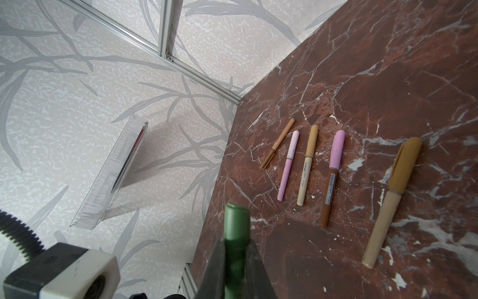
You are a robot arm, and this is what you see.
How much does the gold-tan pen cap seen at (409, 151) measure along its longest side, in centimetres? around 5.7 centimetres
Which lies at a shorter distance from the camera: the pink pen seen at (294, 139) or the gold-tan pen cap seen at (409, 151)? the gold-tan pen cap
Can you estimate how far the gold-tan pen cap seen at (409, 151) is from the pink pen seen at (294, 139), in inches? around 7.2 inches
